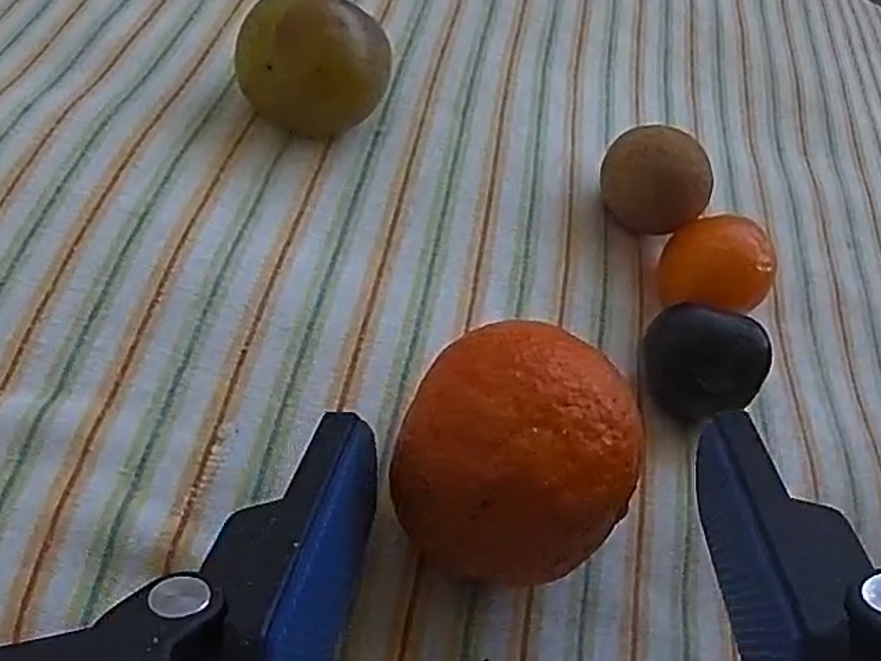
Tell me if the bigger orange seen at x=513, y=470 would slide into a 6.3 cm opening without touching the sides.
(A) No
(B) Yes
(B)
